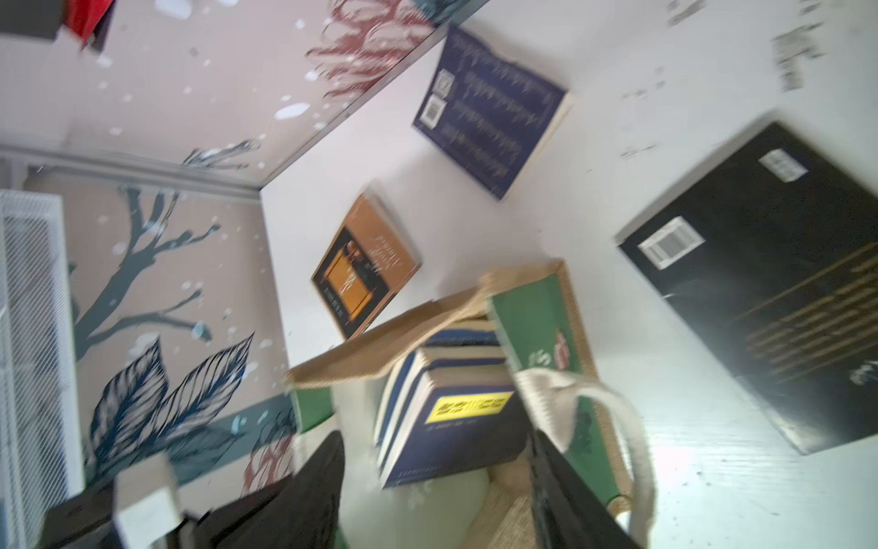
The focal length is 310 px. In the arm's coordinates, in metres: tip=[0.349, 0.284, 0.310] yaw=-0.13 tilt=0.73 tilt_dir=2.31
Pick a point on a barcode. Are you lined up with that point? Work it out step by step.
Barcode: at (675, 239)
Where the gripper would land if lowered vertically: (591, 317)
Offset right in the image ≈ 0.072 m
Offset up in the image ≈ 0.077 m
Image right, in the arm's axes = (cos(yaw), sin(yaw)) = (cos(-0.13), sin(-0.13)) = (0.992, -0.130)
Image up, in the arm's axes = (-sin(yaw), cos(yaw)) = (0.130, 0.992)
Move = offset right × image right + offset up × image up = 0.072 × (0.992, -0.130) + 0.077 × (0.130, 0.992) = (0.081, 0.067) m
Goal = tip + move = (0.349, 0.284) + (0.081, 0.067) = (0.430, 0.351) m
Distance to move = √(0.081² + 0.067²) = 0.105 m
Lined up (within 0.02 m)? 0.105 ≥ 0.02, so no
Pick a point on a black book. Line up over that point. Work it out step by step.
Black book: at (754, 246)
Where the gripper would land if lowered vertically: (591, 317)
Offset right in the image ≈ 0.125 m
Offset up in the image ≈ 0.068 m
Image right, in the arm's axes = (cos(yaw), sin(yaw)) = (cos(-0.13), sin(-0.13)) = (0.992, -0.130)
Image up, in the arm's axes = (-sin(yaw), cos(yaw)) = (0.130, 0.992)
Move = offset right × image right + offset up × image up = 0.125 × (0.992, -0.130) + 0.068 × (0.130, 0.992) = (0.133, 0.051) m
Goal = tip + move = (0.349, 0.284) + (0.133, 0.051) = (0.482, 0.335) m
Distance to move = √(0.133² + 0.051²) = 0.142 m
Lined up before moving (within 0.02 m)? 0.142 ≥ 0.02, so no
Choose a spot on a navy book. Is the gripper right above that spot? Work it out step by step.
Navy book: at (464, 427)
Where the gripper would land if lowered vertically: (591, 317)
Offset right in the image ≈ -0.091 m
Offset up in the image ≈ -0.093 m
Image right, in the arm's axes = (cos(yaw), sin(yaw)) = (cos(-0.13), sin(-0.13)) = (0.992, -0.130)
Image up, in the arm's axes = (-sin(yaw), cos(yaw)) = (0.130, 0.992)
Move = offset right × image right + offset up × image up = -0.091 × (0.992, -0.130) + (-0.093) × (0.130, 0.992) = (-0.102, -0.080) m
Goal = tip + move = (0.349, 0.284) + (-0.102, -0.080) = (0.247, 0.204) m
Distance to move = √((-0.102)² + (-0.080)²) = 0.130 m
Lined up (within 0.02 m)? 0.130 ≥ 0.02, so no
